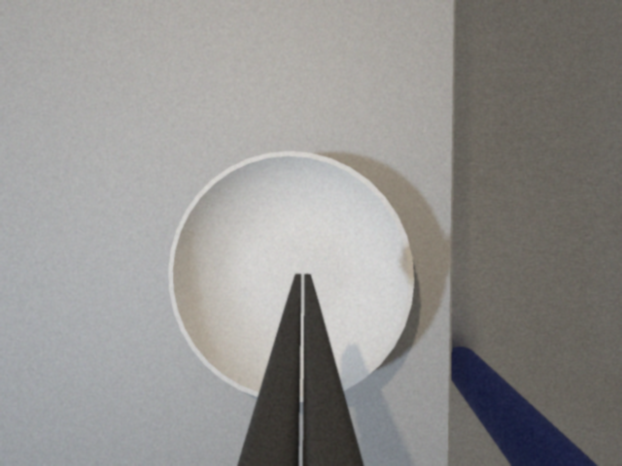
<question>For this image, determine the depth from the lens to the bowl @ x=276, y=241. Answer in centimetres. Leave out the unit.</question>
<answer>22.6</answer>
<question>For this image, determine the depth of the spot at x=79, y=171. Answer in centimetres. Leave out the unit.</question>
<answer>25.5</answer>
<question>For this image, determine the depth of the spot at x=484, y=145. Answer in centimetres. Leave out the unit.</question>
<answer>79.2</answer>
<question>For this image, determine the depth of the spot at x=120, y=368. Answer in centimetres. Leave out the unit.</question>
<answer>24.5</answer>
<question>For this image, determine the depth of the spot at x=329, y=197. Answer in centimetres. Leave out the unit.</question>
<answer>21.3</answer>
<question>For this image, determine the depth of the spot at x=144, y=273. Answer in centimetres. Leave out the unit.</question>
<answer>24.4</answer>
